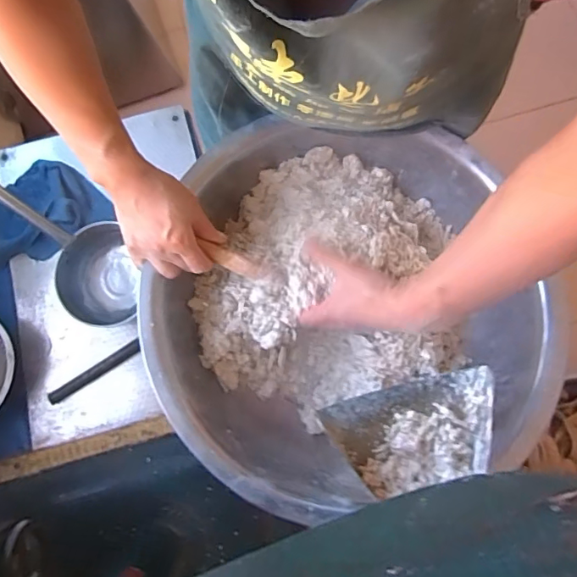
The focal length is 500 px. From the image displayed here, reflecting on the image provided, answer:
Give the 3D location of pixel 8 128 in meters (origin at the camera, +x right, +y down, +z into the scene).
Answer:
(-0.746, -0.428, 1.235)

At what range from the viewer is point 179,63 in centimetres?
140.6

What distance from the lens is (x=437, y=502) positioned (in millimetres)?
264

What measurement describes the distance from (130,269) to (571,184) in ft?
2.261

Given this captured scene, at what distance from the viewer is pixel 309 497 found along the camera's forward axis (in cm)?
54.1

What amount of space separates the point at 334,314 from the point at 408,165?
0.763ft

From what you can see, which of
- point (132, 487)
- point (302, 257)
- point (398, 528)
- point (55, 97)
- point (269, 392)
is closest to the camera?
point (398, 528)

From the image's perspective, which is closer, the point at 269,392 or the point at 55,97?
the point at 55,97

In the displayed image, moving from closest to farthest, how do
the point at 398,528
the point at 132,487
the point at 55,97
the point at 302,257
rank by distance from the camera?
the point at 398,528 < the point at 55,97 < the point at 302,257 < the point at 132,487

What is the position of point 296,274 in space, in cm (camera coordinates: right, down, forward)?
(0.8, -2.1, 57.7)

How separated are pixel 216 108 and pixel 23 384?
0.584m

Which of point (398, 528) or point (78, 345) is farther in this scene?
point (78, 345)

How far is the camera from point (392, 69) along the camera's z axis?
1.060 ft

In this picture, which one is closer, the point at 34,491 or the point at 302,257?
the point at 302,257

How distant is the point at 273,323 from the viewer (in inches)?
23.50

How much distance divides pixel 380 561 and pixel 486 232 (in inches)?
11.04

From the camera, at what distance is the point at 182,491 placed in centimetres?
80.3

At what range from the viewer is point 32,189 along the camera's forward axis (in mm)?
852

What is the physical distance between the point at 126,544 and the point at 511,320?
1.965 feet

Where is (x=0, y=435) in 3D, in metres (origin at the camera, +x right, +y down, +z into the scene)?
(-0.466, 0.228, 0.833)

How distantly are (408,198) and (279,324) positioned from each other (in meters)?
0.249

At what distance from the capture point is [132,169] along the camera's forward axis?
47.7 cm

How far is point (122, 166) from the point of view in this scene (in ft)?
1.538
